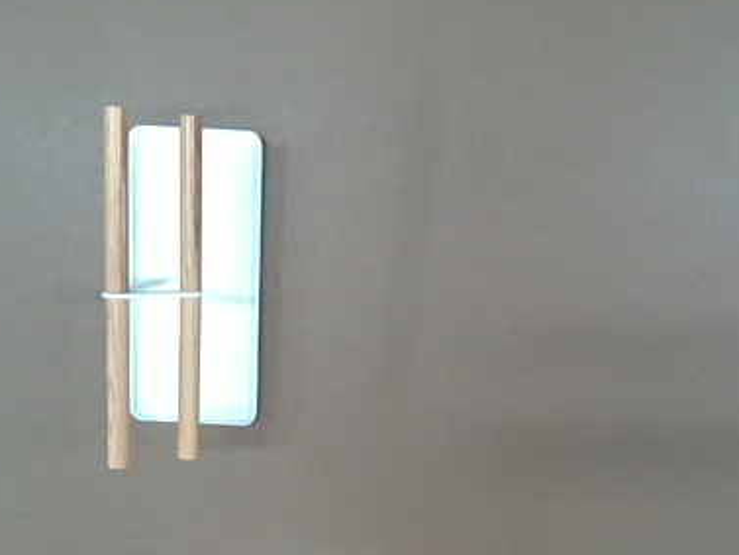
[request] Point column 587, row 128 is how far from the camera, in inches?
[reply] The depth is 24.5 inches.
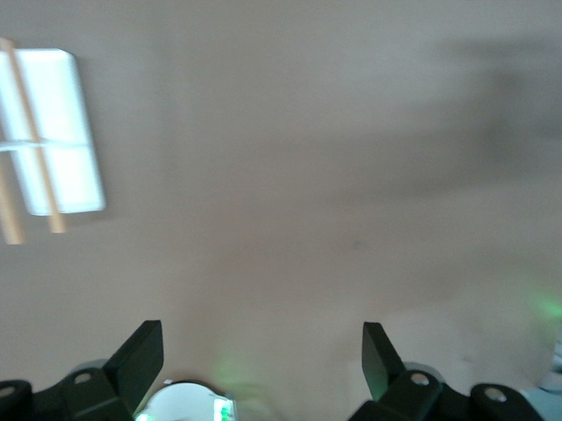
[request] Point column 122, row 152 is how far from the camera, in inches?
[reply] The depth is 21.5 inches.
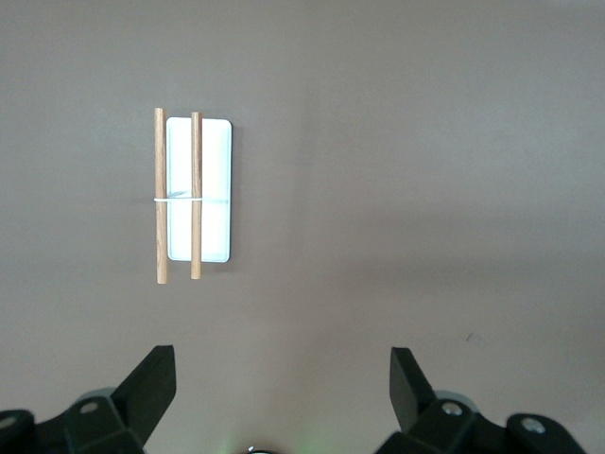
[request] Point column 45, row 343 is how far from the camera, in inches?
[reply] The depth is 26.3 inches.
